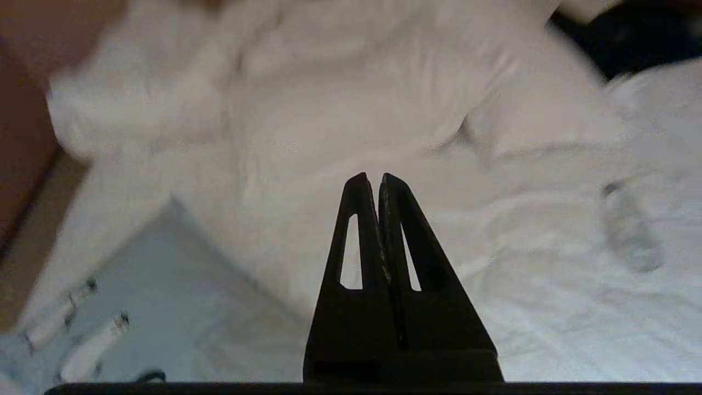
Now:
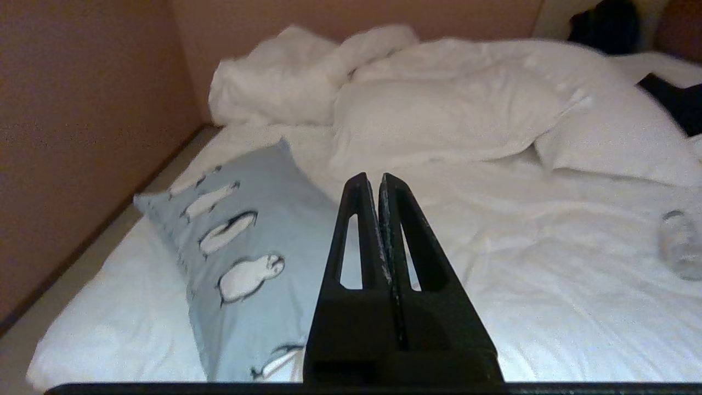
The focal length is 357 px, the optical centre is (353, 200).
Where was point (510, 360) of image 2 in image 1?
out of view
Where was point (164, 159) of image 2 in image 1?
[30, 190]
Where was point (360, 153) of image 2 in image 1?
[274, 178]
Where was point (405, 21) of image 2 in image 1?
out of view
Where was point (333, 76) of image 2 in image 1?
[216, 77]
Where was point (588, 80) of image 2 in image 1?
[509, 38]
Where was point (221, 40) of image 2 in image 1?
[52, 17]
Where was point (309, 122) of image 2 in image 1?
[202, 137]
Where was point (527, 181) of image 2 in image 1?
[467, 173]
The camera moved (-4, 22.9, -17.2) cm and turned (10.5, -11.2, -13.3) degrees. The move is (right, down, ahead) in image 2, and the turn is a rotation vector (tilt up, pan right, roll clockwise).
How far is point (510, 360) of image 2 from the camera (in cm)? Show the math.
Same point in image 1: out of view, so can't triangulate
Depth ≈ 56.4 cm
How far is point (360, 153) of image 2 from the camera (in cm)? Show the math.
Same point in image 1: (274, 178)
Lens distortion: small
Corrected for the turn = (274, 178) rotated by (-10.5, 11.2, 13.3) degrees = (344, 234)
Shift in y = 234 − 153 = 81 px
Pixels from centre = 234 − 200 = 34 px
Depth = (focal length × move down − pixels from centre × move ahead) / shift = (357 × 22.9 − 34 × (-17.2)) / 81 = (8175.3 − (-584.8)) / 81 = 8760.1 / 81 = 108.1 cm
